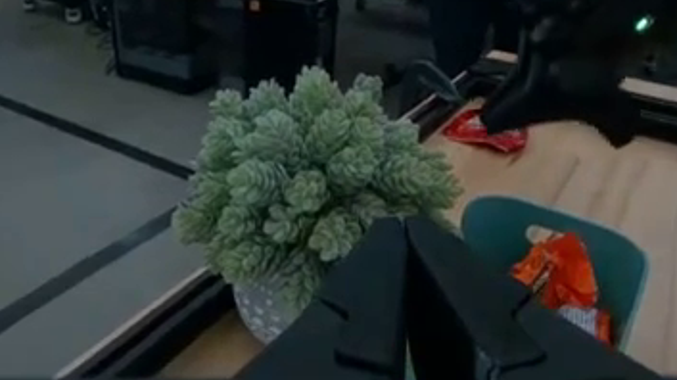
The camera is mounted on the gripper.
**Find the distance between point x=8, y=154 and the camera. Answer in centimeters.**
227 cm or so.

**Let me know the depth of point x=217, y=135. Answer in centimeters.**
It's 31 cm away.

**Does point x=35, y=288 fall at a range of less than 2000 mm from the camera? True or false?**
True

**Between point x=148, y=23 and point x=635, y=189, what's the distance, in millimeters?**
It comes to 2701 mm.

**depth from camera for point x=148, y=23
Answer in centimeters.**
The camera is 285 cm from point x=148, y=23.

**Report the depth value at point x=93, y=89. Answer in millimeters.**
Point x=93, y=89 sits about 2839 mm away.

